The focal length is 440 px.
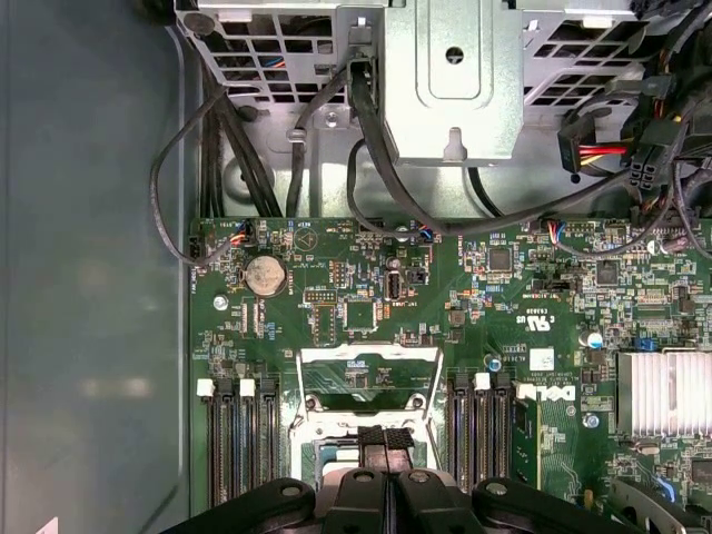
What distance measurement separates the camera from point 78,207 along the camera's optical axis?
139 millimetres

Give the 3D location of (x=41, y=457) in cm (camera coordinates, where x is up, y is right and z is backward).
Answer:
(-5.1, -8.7, -12.1)

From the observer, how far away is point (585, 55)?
18.4cm

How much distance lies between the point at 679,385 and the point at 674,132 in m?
0.145

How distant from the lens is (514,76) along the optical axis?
151mm

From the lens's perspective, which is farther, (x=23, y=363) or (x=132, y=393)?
(x=132, y=393)

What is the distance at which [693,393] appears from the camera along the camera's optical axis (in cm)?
22.4

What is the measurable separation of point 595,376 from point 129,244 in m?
0.233

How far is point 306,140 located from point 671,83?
16.6cm

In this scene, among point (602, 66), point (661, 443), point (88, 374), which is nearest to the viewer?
point (88, 374)

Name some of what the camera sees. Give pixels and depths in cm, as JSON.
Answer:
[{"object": "cpu cover", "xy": [367, 382], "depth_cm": 23.0}]

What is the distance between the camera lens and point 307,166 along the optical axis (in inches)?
9.66

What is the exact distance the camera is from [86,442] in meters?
0.141

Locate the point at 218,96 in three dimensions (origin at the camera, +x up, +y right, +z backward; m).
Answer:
(0.087, -0.068, -0.216)

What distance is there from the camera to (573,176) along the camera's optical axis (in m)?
0.247

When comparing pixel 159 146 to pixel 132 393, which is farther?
pixel 159 146

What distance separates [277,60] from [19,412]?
0.523ft

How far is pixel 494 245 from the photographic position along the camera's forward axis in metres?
0.233
